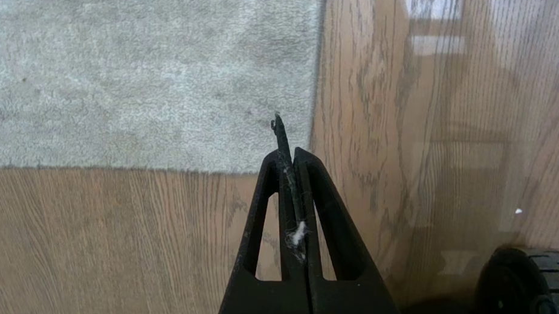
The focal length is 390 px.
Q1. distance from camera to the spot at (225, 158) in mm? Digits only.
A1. 474

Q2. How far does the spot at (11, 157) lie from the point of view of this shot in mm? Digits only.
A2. 482

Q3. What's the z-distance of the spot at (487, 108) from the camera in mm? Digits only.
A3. 484

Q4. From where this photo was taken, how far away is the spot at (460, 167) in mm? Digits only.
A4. 509

